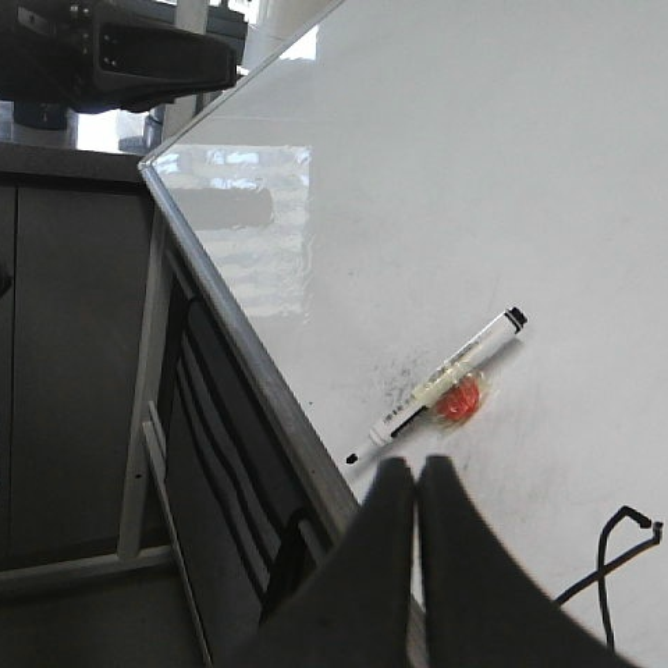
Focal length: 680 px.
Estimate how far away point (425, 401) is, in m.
0.43
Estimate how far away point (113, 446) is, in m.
1.17
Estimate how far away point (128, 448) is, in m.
1.19
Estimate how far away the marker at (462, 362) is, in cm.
42.5
